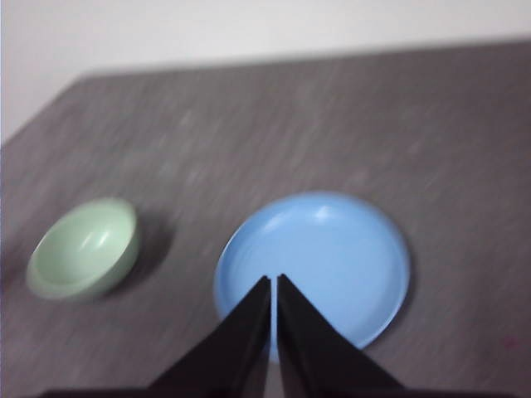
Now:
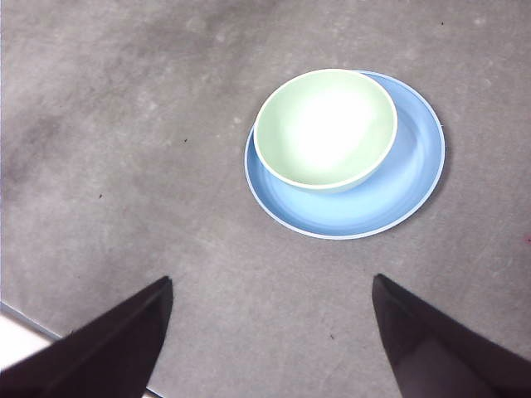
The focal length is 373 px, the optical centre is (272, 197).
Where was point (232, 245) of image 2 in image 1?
hidden
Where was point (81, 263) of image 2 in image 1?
out of view
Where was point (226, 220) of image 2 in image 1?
hidden
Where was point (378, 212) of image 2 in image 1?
[355, 330]
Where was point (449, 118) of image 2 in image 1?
[406, 229]
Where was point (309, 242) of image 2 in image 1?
hidden
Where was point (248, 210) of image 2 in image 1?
hidden
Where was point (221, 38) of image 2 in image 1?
[194, 178]
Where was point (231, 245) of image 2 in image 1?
hidden
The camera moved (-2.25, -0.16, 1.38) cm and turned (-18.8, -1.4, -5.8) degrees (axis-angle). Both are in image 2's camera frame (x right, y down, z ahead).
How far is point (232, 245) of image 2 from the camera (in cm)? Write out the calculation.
In image 1: hidden, so can't triangulate
Depth by eye ≈ 38.9 cm
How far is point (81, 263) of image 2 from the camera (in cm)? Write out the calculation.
In image 1: out of view, so can't triangulate
Depth by eye ≈ 41.9 cm
